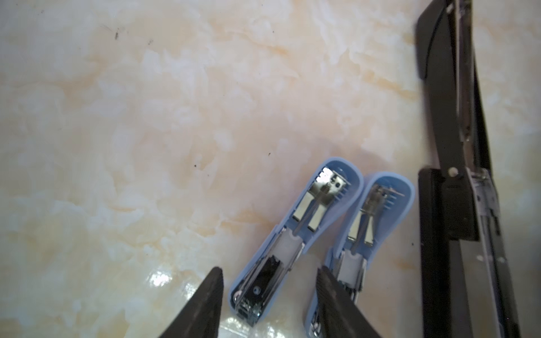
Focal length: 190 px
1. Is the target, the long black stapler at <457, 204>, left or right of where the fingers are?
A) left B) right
B) right
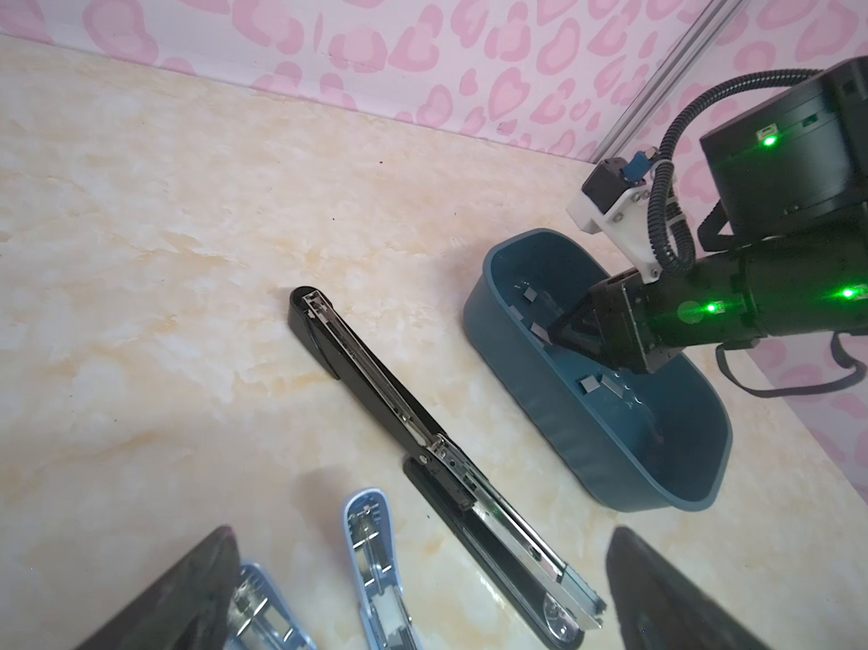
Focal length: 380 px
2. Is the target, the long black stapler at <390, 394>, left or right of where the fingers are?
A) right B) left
B) left
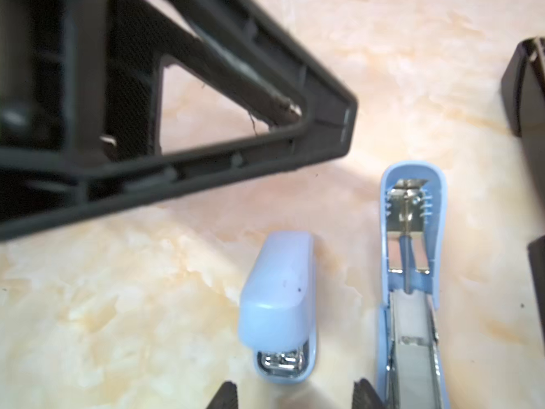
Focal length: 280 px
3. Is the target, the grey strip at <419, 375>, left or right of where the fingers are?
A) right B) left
A) right
